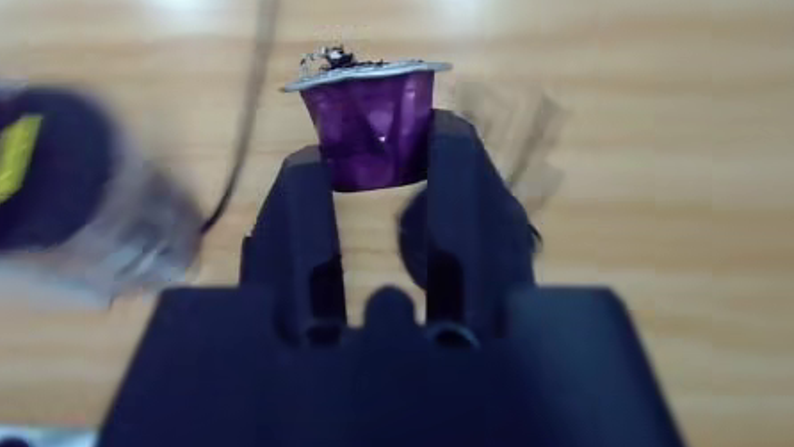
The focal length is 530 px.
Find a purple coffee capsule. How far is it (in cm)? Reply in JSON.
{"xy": [372, 107], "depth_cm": 11.3}
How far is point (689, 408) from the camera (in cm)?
38.7
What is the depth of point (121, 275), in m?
0.355
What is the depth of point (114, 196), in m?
0.284
